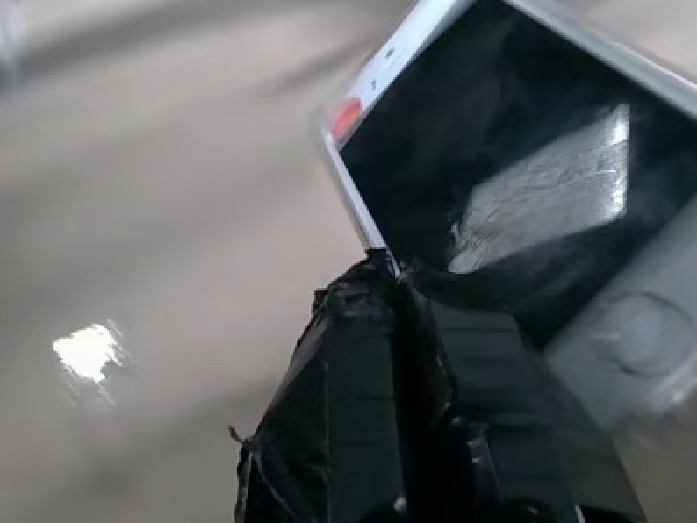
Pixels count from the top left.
Is the smartphone at 543,178 less than 18 centimeters from the camera? Yes or no?

yes

Distance of the surface at 411,274 from the lens?

roughly 9.0 centimeters

How far does the camera sit from the surface at 648,153?

roughly 10.7 centimeters

Estimate depth: the surface at 543,327.

roughly 10.5 centimeters

Tell me the distance between the smartphone at 543,178 and the surface at 411,274.

roughly 4.2 centimeters

Could you estimate how far the surface at 334,46 is from the camera?

roughly 24.1 centimeters

